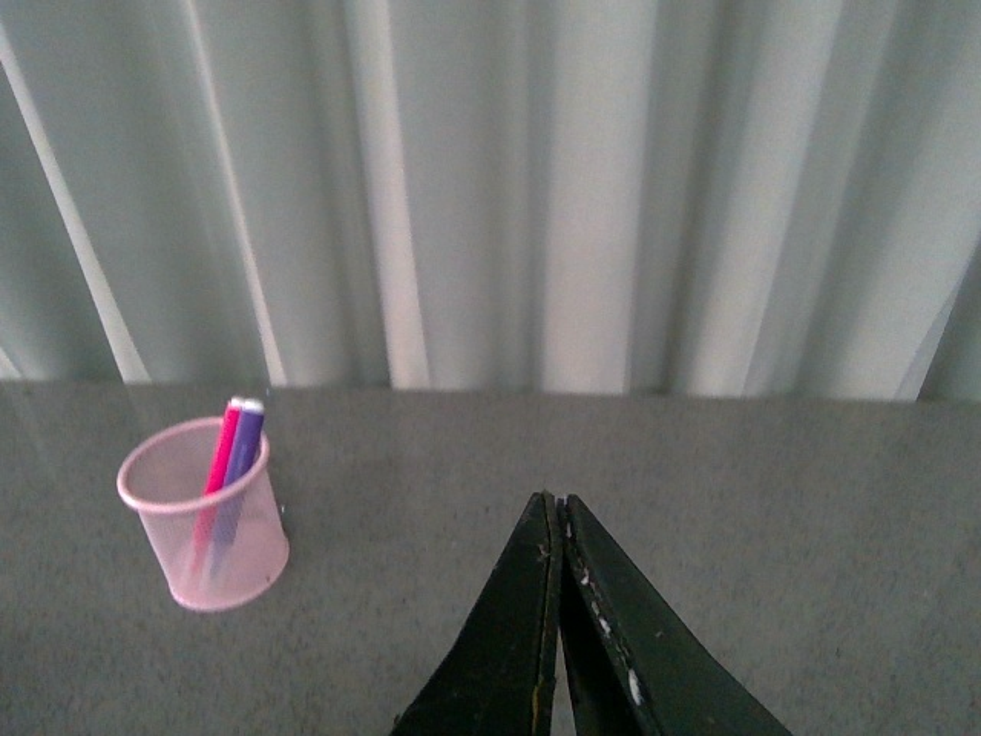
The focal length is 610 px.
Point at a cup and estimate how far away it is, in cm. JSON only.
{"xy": [219, 543], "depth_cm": 38.5}
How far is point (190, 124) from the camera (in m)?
0.56
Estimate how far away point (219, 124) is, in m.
0.51
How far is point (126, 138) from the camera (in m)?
0.55
